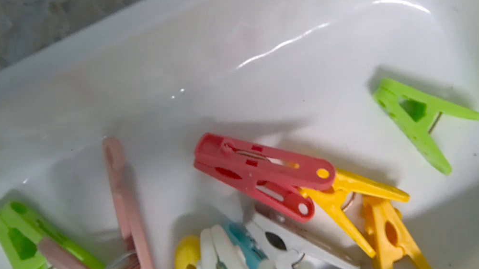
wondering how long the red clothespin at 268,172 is 4.8 cm
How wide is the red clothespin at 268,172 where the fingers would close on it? 2.3 cm
